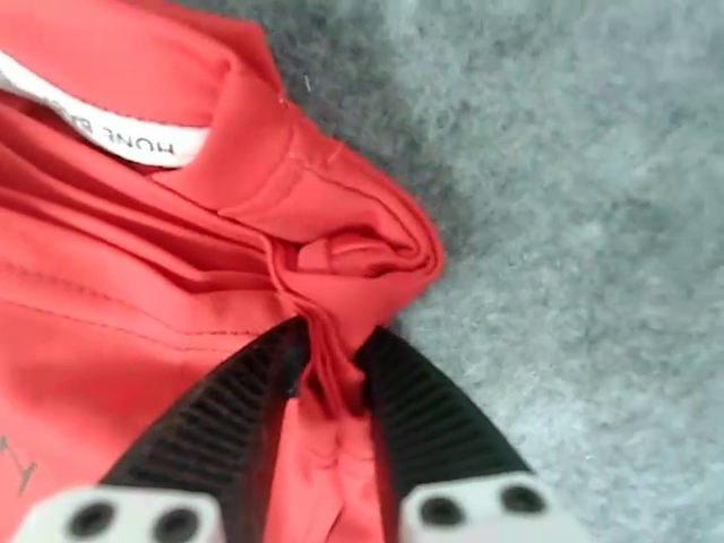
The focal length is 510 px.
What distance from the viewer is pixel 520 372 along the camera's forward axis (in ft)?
0.415

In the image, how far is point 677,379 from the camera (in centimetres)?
11.8

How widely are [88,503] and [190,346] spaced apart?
0.206 ft

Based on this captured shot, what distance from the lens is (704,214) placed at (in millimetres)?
102

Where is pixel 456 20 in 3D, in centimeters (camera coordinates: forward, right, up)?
(9.8, 1.9, 4.6)

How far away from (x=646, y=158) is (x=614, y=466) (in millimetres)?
79

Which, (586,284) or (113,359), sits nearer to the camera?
(586,284)

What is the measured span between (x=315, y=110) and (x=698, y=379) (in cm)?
10.5

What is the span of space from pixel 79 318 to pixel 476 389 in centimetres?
10.6

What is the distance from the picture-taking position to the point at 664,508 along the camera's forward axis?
13.4 cm

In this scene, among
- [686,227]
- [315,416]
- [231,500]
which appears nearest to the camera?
[231,500]

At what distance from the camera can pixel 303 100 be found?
113 mm

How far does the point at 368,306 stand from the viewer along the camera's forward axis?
11.6cm

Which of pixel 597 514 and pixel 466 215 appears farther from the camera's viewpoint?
pixel 597 514

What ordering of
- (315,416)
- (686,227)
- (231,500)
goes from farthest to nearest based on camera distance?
(315,416)
(686,227)
(231,500)

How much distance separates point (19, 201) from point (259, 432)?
0.270 ft

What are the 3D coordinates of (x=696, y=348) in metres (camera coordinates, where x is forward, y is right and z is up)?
(0.114, 0.075, -0.019)

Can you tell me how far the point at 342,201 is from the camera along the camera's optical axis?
106 millimetres

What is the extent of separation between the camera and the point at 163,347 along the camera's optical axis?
138mm

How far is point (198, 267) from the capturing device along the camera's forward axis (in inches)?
4.99

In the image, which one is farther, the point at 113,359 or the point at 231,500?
the point at 113,359

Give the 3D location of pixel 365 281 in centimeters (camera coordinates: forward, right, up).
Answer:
(11.2, 0.2, -0.4)
